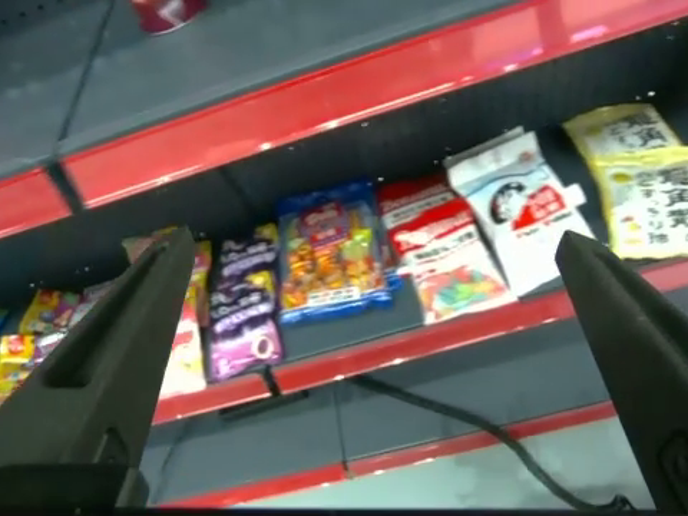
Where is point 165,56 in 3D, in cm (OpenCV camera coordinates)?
(-14.9, -16.8, 39.8)

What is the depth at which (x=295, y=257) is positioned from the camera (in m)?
0.727

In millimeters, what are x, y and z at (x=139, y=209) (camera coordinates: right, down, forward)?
(-337, -78, 783)

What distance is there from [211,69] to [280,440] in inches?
33.05

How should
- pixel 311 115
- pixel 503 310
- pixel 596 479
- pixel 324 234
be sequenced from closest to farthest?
pixel 311 115 → pixel 503 310 → pixel 324 234 → pixel 596 479

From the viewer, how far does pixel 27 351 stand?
0.797 metres

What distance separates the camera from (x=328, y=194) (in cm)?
78.0

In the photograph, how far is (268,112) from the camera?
334mm

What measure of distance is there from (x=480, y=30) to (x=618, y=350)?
0.272m

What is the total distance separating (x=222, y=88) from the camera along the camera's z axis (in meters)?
0.335

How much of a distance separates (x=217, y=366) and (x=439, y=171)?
46.5 centimetres

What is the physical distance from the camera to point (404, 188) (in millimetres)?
786

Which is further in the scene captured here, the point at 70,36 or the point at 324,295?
the point at 324,295

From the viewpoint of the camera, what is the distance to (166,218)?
31.66 inches

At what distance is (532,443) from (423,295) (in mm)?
508

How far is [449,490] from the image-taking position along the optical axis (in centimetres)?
94.2

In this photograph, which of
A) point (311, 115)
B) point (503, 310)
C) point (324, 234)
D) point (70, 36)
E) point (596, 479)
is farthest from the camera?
point (596, 479)

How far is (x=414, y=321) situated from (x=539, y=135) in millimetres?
390

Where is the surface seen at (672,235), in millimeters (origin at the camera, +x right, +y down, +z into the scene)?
(420, -28, 606)

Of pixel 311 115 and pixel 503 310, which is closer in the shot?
pixel 311 115

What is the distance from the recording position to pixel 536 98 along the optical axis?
73.5 cm

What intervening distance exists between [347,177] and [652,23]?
0.517 metres

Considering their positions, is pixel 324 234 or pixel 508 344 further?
pixel 508 344
